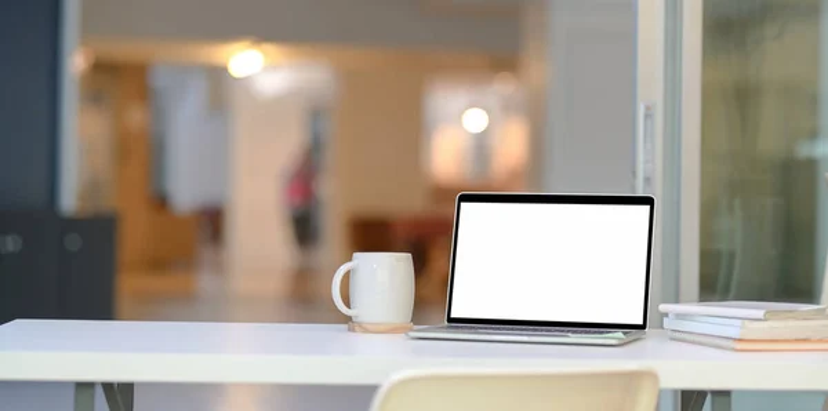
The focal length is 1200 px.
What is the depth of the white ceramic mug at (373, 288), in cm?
223.6
